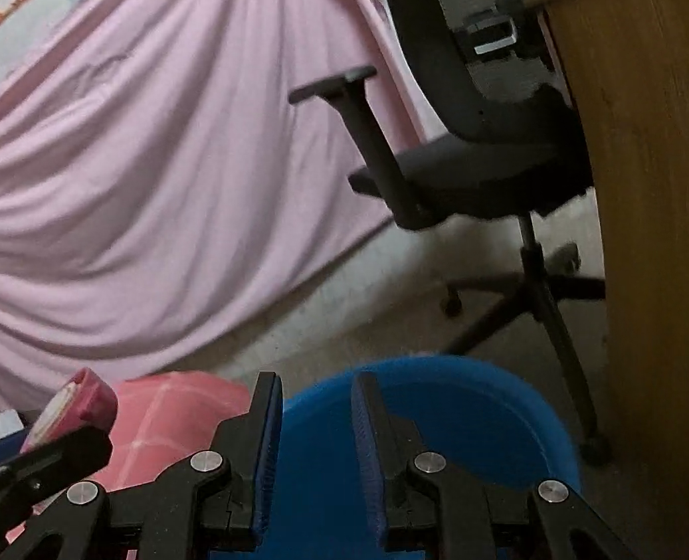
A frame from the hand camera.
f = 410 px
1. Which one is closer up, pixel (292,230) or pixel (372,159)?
pixel (372,159)
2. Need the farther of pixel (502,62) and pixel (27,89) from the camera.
pixel (27,89)
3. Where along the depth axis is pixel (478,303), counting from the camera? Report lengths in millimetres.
1091 millimeters
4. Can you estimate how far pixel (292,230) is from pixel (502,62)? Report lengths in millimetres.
742 millimeters
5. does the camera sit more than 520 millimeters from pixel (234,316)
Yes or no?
yes
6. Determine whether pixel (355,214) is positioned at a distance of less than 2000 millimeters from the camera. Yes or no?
yes
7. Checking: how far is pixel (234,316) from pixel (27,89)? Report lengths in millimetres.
910 millimeters
